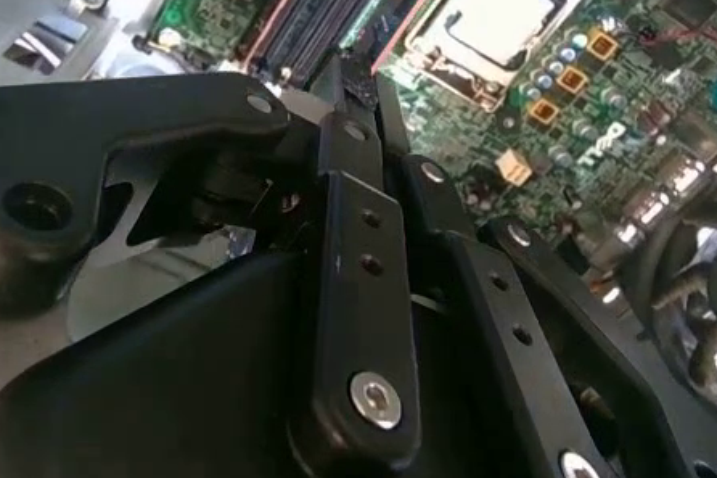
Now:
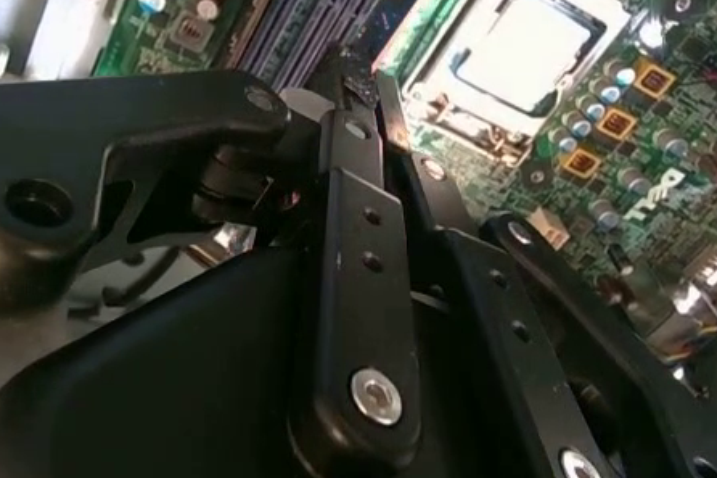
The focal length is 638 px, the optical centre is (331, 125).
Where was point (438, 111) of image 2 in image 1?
[432, 62]
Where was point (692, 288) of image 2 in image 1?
[630, 226]
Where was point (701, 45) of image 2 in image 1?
[639, 20]
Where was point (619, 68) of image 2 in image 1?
[575, 34]
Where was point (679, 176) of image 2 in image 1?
[621, 129]
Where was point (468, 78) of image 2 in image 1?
[458, 35]
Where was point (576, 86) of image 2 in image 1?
[542, 47]
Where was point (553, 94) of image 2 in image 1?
[524, 52]
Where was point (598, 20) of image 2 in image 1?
out of view
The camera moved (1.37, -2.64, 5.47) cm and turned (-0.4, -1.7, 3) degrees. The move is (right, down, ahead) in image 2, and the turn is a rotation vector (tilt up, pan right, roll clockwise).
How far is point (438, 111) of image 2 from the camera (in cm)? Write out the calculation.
Match in image 1: (432, 62)
Lens distortion: small
Corrected for the turn = (432, 62) rotated by (0.4, 1.7, -3) degrees = (448, 51)
Disparity in y = 51 − 111 = -60 px
Pixels from centre = 51 − 125 = -74 px
Depth = (focal length × move down − pixels from centre × move ahead) / disparity = (638 × (-2.64) − (-74) × 5.47) / (-60) = (-1684.32 − (-404.78)) / (-60) = -1279.54 / (-60) = 21.3 cm
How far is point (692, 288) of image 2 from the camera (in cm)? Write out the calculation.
Match in image 1: (630, 226)
Lens distortion: small
Corrected for the turn = (630, 226) rotated by (0.4, 1.7, -3) degrees = (658, 206)
Disparity in y = 206 − 288 = -82 px
Pixels from centre = 206 − 125 = 81 px
Depth = (focal length × move down − pixels from centre × move ahead) / disparity = (638 × (-2.64) − 81 × 5.47) / (-82) = (-1684.32 − 443.07) / (-82) = -2127.39 / (-82) = 25.9 cm
